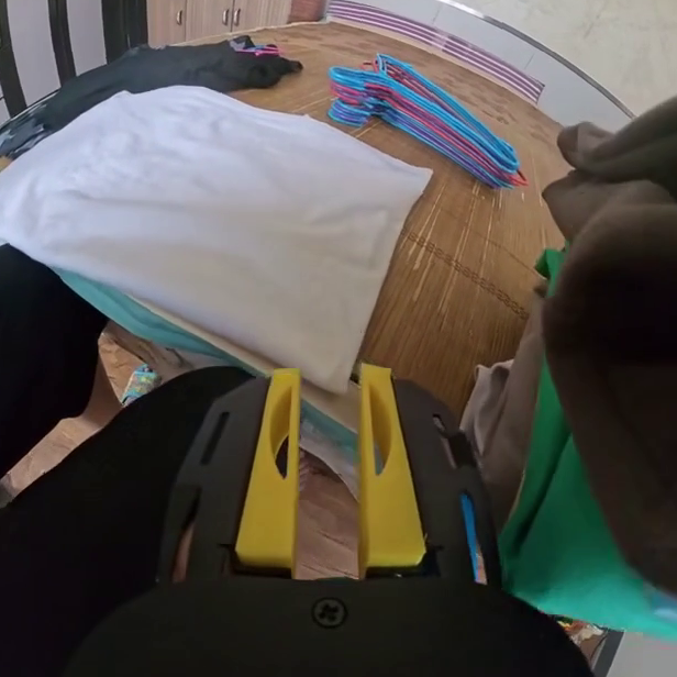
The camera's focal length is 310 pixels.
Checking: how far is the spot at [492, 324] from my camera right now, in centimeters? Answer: Roughly 30.4 centimeters.
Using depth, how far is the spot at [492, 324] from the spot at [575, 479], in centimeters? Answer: 25.0 centimeters
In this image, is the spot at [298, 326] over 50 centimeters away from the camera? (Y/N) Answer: N
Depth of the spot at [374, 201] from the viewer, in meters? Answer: Depth: 0.326 meters.
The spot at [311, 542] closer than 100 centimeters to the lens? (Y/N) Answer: Y
